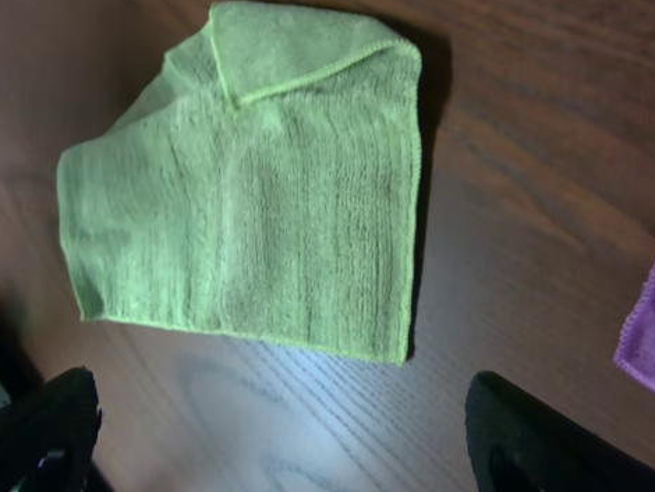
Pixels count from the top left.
Could you work out how far sideways the hand needs to shift to line up with the cloth at (236, 198)?
A) left 1.1 in
B) right 1.1 in
A) left 1.1 in
If we only count the gripper's forward direction, how far is the cloth at (236, 198) from the fingertips?
A) 5.3 in
B) 3.2 in
C) 8.5 in
C) 8.5 in
